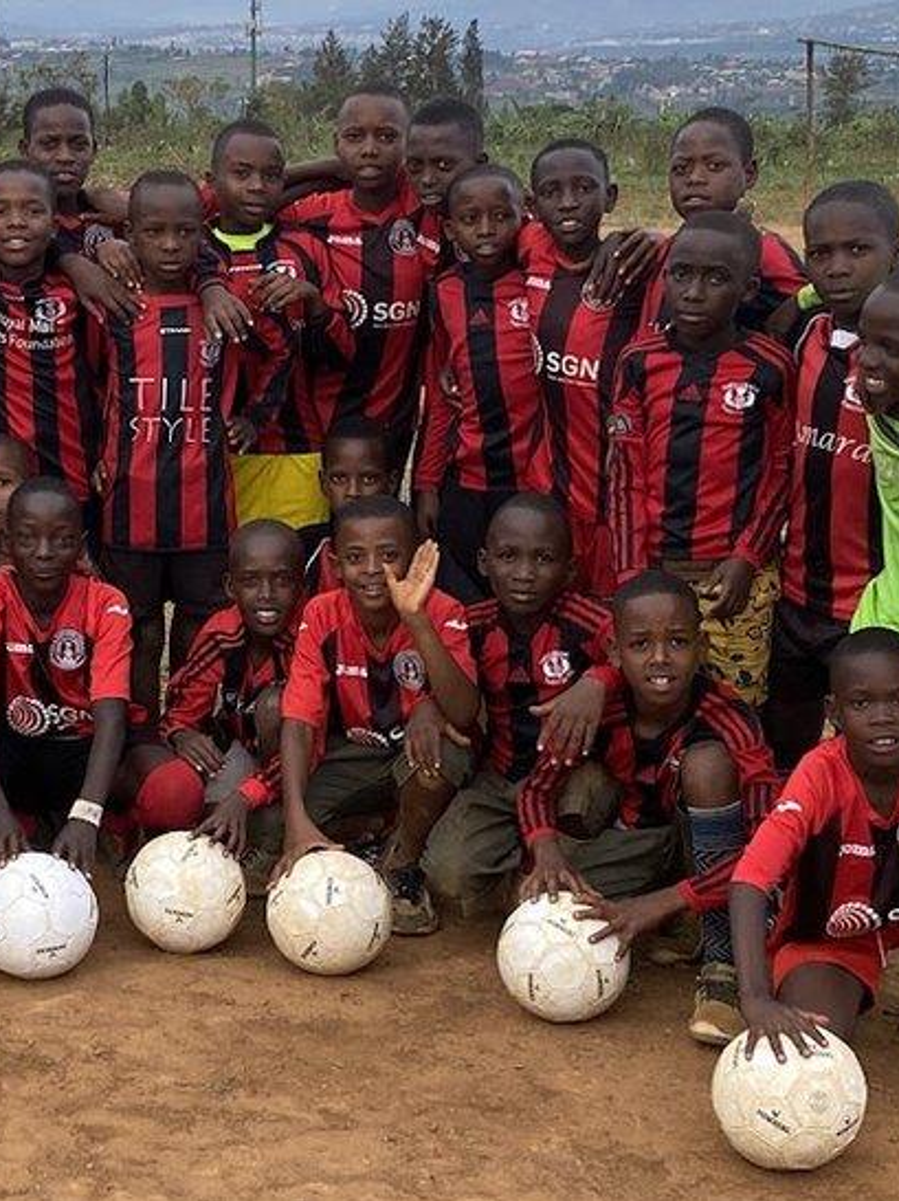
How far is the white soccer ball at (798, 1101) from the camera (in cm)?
423.0
